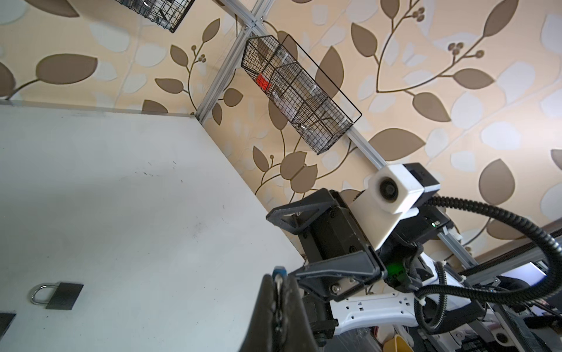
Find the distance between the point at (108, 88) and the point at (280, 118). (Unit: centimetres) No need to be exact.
Roughly 52 centimetres
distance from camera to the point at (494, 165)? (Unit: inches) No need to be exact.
Roughly 20 inches
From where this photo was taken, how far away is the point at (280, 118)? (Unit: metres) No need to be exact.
Roughly 0.75 metres
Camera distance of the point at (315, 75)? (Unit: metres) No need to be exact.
Roughly 0.65 metres
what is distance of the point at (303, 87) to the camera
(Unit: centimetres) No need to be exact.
Roughly 66 centimetres
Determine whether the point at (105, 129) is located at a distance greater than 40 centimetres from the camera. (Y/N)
Y
